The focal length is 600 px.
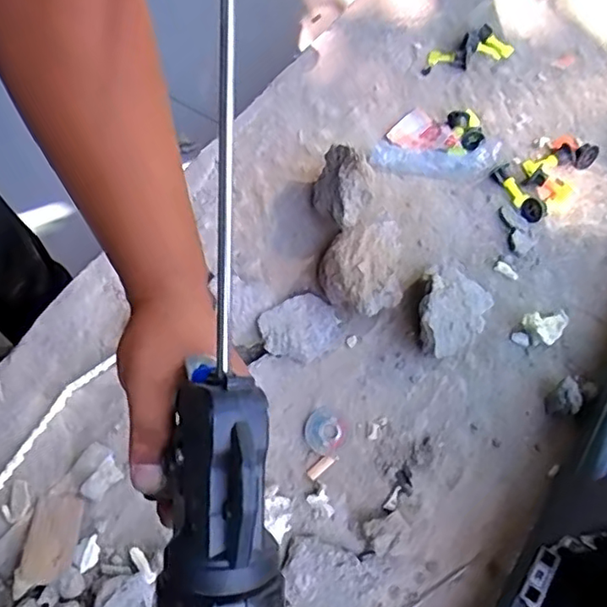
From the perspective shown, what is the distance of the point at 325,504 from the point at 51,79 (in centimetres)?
44.1

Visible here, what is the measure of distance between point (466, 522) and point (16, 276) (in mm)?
735

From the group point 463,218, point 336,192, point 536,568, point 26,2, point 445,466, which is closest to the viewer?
point 26,2

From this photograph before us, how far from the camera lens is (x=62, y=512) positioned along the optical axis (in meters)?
0.584

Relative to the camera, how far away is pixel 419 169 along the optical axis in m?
0.810

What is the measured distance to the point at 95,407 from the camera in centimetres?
64.1

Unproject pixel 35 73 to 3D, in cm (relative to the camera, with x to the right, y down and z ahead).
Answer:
(-16.8, -14.4, 37.7)

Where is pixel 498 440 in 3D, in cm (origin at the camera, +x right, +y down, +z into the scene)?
(20.6, 14.5, 63.2)

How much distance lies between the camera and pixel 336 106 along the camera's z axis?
872mm

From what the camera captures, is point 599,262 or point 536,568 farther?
point 599,262

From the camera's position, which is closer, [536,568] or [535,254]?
[536,568]

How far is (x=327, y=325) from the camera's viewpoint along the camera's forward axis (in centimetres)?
67.0

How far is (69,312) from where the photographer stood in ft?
2.273

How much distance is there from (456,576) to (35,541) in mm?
402

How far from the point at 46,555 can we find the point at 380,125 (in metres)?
0.668

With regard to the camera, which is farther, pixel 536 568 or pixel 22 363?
pixel 22 363

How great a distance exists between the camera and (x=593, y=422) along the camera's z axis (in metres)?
0.614

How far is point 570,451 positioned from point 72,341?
1.815 ft

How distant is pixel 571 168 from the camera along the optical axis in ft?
2.694

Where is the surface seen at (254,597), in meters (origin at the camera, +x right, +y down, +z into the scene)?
(-0.023, 0.139, 0.283)

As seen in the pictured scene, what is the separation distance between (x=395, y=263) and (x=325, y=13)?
132.0cm

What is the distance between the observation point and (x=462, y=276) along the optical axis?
0.711 meters

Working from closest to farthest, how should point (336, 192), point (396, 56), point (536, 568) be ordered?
1. point (536, 568)
2. point (336, 192)
3. point (396, 56)
